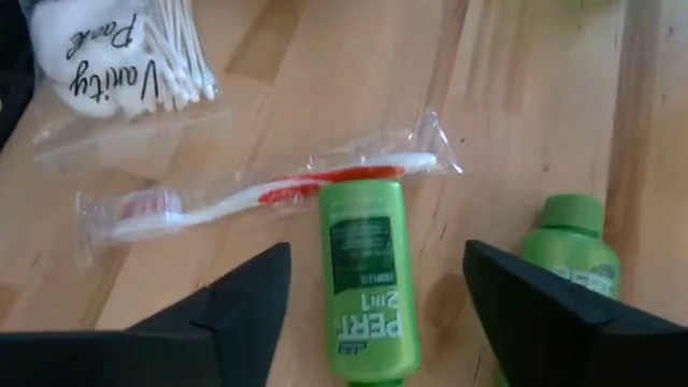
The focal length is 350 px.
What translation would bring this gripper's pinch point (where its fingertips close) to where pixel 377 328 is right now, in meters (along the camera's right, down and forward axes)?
(-0.001, 0.031, 0.019)

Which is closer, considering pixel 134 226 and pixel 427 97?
pixel 134 226

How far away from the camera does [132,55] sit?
0.173 meters

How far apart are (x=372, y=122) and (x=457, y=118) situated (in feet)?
0.144

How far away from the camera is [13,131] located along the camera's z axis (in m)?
0.187

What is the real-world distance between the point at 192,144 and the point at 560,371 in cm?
17.8

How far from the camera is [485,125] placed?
17.9 cm

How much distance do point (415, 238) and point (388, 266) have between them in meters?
0.034

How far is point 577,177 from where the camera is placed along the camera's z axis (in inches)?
6.67

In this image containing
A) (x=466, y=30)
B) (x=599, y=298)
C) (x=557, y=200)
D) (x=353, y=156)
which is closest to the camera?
(x=599, y=298)

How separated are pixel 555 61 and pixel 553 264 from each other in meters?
0.120

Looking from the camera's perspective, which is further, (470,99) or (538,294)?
(470,99)

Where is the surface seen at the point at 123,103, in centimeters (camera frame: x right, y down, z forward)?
(-11.7, -4.7, 17.7)

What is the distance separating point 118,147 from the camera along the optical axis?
18.1 centimetres

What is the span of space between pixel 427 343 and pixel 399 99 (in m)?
0.120

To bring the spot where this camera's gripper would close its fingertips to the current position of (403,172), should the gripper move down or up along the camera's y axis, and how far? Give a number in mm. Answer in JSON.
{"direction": "up", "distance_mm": 29}

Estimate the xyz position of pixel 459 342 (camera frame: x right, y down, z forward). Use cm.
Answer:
(4.7, 6.4, 15.1)

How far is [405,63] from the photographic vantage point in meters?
0.192

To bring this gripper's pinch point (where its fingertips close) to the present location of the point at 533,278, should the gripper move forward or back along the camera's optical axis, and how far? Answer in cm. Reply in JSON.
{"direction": "back", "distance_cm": 3.1}

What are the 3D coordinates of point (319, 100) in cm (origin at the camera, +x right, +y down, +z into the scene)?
(-1.7, -5.0, 18.7)

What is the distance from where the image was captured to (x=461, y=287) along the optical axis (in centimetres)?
15.7

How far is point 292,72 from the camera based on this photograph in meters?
0.193

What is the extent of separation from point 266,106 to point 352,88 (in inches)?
1.86

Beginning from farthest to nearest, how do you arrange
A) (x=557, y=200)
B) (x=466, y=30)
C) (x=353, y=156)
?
(x=466, y=30)
(x=353, y=156)
(x=557, y=200)

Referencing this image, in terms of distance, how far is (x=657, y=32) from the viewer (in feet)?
0.631

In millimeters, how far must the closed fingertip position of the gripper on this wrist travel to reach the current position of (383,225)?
30
